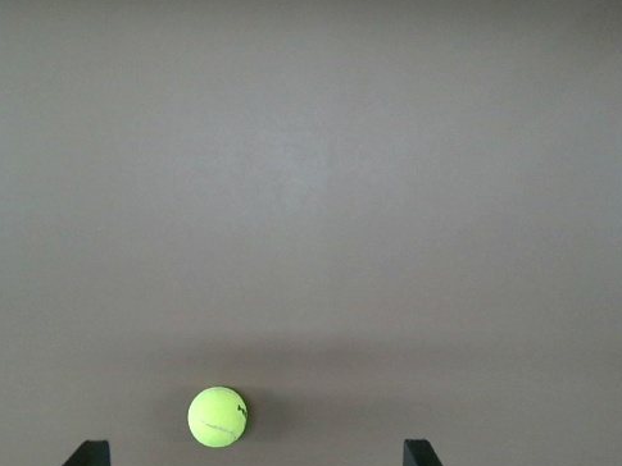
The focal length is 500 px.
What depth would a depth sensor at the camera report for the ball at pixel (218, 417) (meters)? 0.512
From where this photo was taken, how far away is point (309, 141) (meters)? 0.576
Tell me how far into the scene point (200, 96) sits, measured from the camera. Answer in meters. 0.575
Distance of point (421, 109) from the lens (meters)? 0.579
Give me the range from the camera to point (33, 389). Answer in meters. 0.566
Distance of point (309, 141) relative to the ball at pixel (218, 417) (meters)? 0.322
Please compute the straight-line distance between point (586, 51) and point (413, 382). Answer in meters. 0.423
